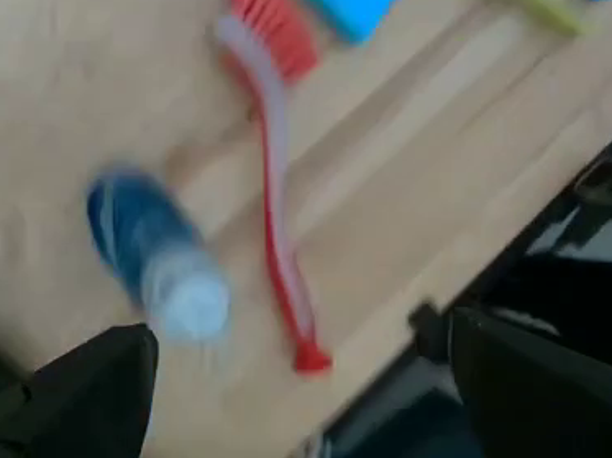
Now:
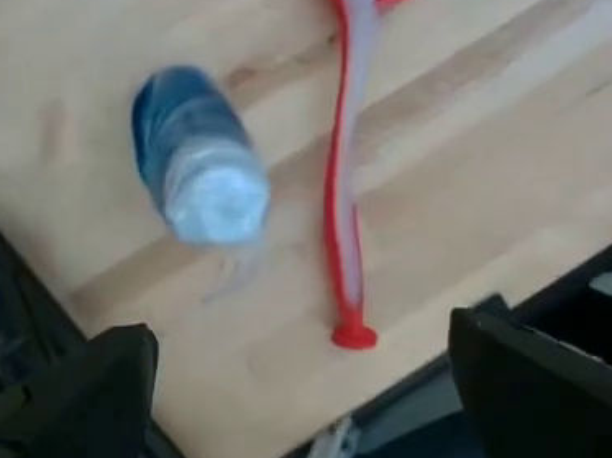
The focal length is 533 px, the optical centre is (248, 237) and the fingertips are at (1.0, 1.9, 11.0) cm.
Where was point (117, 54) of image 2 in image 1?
[64, 160]
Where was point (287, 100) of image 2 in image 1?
[218, 174]
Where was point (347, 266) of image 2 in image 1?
[295, 304]
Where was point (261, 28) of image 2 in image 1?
[187, 117]
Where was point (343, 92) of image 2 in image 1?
[267, 160]
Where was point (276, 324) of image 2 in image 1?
[242, 366]
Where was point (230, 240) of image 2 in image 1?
[204, 332]
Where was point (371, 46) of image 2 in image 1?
[285, 117]
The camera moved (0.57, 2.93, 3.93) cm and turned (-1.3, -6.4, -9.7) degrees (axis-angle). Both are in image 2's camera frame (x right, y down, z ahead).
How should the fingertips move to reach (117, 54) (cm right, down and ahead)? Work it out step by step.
In image 1: (64, 160)
Lens distortion: small
Without the rotation = (64, 160) rotated by (1.3, 6.4, 9.7) degrees = (144, 126)
Disparity in y = 126 - 54 = 72 px
Pixels from centre = 126 - 237 = -111 px
Depth = (focal length · move down - pixels from centre · move ahead) / disparity = (533 · 2.93 - (-111) · 3.93) / 72 = (1561.69 - (-436.23)) / 72 = 1997.92 / 72 = 27.7 cm
Right of the camera = (x - centre x) · depth / focal length = (117 - 248) · 27.7 / 533 = -6.8 cm
Down from the camera = (y - centre y) · depth / focal length = (54 - 237) · 27.7 / 533 = -9.5 cm
Offset = (right, down, depth) - fingertips = (-6.8, -9.5, 27.7) - (1.0, 1.9, 11.0) = (-7.8, -11.4, 16.7) cm
Would closing now pinch that exact spot? no
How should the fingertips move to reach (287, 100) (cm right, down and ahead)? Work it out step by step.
In image 1: (218, 174)
Lens distortion: small
Without the rotation = (218, 174) rotated by (1.3, 6.4, 9.7) degrees = (289, 163)
Disparity in y = 163 - 100 = 63 px
Pixels from centre = 163 - 237 = -74 px
Depth = (focal length · move down - pixels from centre · move ahead) / disparity = (533 · 2.93 - (-74) · 3.93) / 63 = (1561.69 - (-290.82)) / 63 = 1852.51 / 63 = 29.4 cm
Right of the camera = (x - centre x) · depth / focal length = (287 - 248) · 29.4 / 533 = 2.2 cm
Down from the camera = (y - centre y) · depth / focal length = (100 - 237) · 29.4 / 533 = -7.6 cm
Offset = (right, down, depth) - fingertips = (2.2, -7.6, 29.4) - (1.0, 1.9, 11.0) = (1.2, -9.5, 18.4) cm
Would closing now pinch that exact spot? no
